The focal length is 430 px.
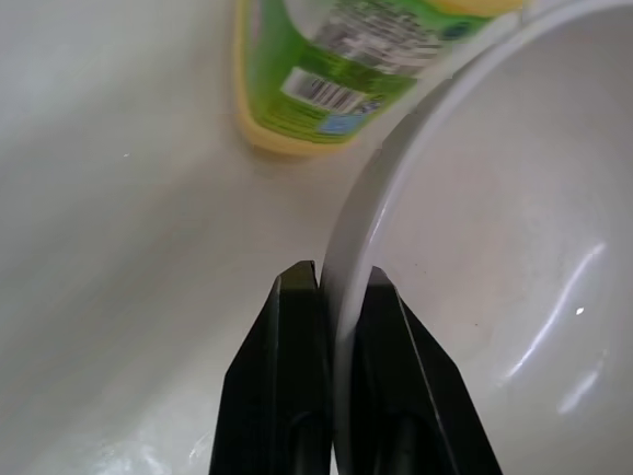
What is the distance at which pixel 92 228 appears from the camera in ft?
0.607

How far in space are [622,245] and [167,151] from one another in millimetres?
184

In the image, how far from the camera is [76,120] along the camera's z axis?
188mm

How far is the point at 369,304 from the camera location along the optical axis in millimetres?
73

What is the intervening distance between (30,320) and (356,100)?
6.17 inches

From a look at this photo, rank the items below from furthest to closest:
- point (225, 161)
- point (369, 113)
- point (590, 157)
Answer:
point (225, 161) → point (369, 113) → point (590, 157)

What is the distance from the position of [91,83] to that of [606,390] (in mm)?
238

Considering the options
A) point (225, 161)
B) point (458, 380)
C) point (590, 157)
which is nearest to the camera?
point (458, 380)

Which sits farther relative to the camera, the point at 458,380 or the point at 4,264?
the point at 4,264

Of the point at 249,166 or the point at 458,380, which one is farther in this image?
the point at 249,166

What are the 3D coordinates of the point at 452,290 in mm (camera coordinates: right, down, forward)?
(39, 15, 126)

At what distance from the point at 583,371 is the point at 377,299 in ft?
0.367

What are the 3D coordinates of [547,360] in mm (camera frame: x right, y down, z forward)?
(76, 41, 144)

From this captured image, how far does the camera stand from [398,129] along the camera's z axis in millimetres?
74

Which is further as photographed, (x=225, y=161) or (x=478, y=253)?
(x=225, y=161)

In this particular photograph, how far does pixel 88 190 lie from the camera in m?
0.186

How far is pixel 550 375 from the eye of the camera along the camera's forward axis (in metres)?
0.144

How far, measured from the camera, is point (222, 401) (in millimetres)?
61

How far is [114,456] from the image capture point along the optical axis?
6.99 inches

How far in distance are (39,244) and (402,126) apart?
16.8cm

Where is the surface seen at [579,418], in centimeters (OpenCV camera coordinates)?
(8.7, 6.0, 14.4)

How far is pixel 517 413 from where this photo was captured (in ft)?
0.459
